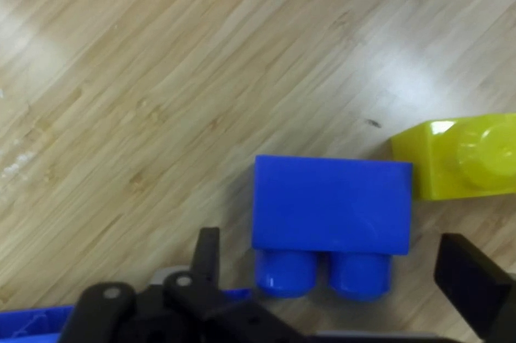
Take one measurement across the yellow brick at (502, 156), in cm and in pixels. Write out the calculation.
Physical span ≈ 2.8 cm
Edges: (498, 114), (506, 193)
Apparent span = √((506 − 498)² + (193 − 114)²) = 79 px
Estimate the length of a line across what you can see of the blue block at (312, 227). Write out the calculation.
Physical span ≈ 6.3 cm
Edges: (252, 225), (410, 232)
Apparent span = √((410 − 252)² + (232 − 225)²) = 158 px
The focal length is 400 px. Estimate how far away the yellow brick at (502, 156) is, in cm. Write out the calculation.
Distance = focal length × physical span / apparent span = 400 × 2.8 / 79 = 14.2 cm
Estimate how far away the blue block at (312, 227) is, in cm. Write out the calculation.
Distance = focal length × physical span / apparent span = 400 × 6.3 / 158 = 15.9 cm
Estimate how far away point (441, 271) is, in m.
0.157
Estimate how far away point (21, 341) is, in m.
0.149
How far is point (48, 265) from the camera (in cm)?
18.6
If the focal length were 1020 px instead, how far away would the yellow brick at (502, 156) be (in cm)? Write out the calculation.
Distance = focal length × physical span / apparent span = 1020 × 2.8 / 79 = 36.2 cm
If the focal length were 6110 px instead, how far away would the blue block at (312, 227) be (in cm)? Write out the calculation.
Distance = focal length × physical span / apparent span = 6110 × 6.3 / 158 = 243.6 cm
